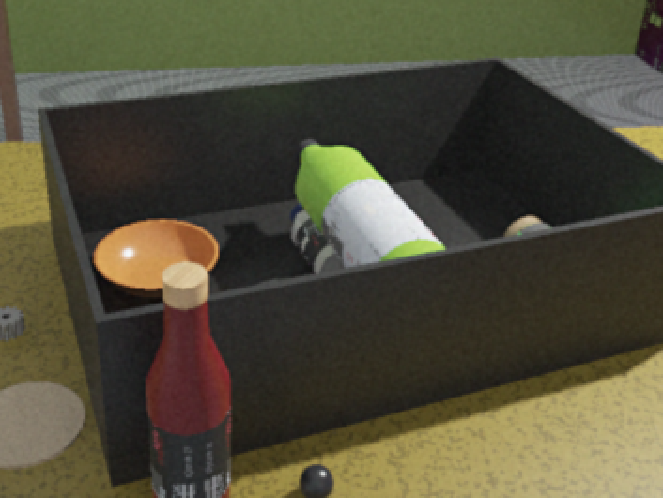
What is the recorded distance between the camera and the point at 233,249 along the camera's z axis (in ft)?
3.351

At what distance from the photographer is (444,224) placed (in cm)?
109.5

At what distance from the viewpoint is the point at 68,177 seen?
3.225 feet

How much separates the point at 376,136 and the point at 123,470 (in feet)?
1.877

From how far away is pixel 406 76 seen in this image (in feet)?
3.582

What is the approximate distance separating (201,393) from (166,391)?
25 mm

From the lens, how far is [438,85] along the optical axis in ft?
3.673

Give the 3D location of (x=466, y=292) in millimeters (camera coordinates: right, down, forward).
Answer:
(118, 36, 766)

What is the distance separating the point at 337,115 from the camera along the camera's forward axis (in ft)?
3.551

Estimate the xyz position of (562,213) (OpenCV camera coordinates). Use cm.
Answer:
(28.5, -4.6, 106.9)

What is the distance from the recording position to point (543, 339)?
2.762 feet

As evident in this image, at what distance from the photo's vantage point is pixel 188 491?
64.9 centimetres

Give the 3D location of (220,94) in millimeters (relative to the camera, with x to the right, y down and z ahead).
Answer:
(-132, -184, 1003)

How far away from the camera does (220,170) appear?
105.8cm
